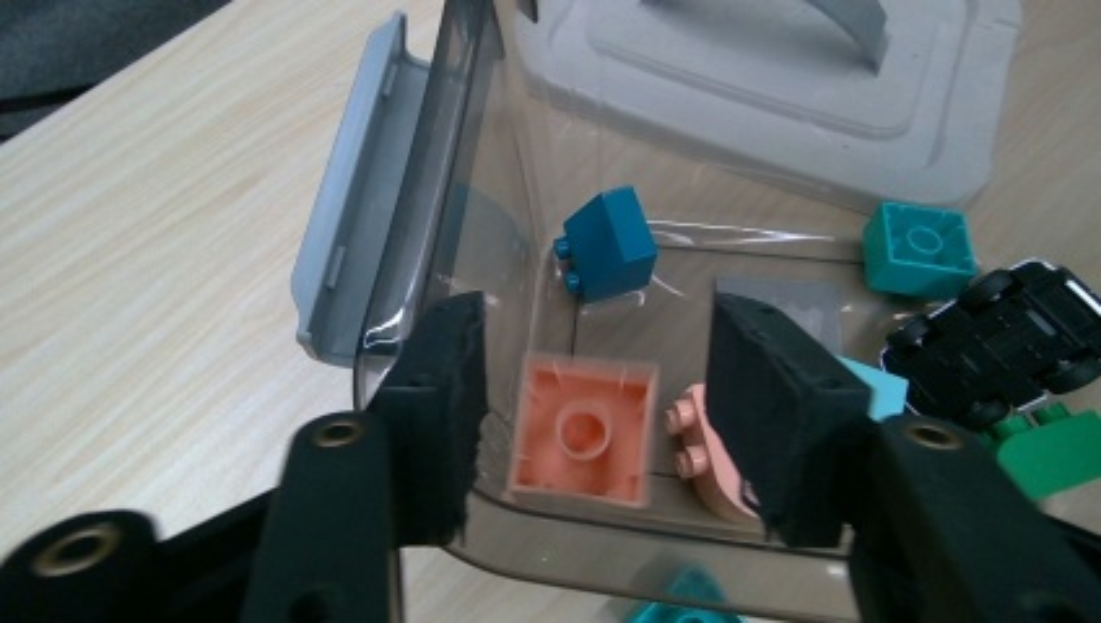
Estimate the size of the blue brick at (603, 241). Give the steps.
True span ≈ 4.1 cm
Edge pixels: (590, 202), (621, 295)
Span in the image = √((621 − 590)² + (295 − 202)²) = 98 px
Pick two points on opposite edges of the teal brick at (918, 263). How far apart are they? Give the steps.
True span ≈ 3.7 cm
Edge pixels: (913, 297), (927, 210)
Span in the image = √((927 − 913)² + (297 − 210)²) = 88 px
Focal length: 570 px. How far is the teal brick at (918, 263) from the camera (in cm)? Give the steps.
Depth = focal length × true span / span in the image = 570 × 3.7 / 88 = 24.0 cm
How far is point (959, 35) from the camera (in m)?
0.286
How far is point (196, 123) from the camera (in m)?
0.292
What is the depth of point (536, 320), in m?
0.242
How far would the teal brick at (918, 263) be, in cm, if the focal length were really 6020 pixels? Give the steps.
Depth = focal length × true span / span in the image = 6020 × 3.7 / 88 = 253.1 cm
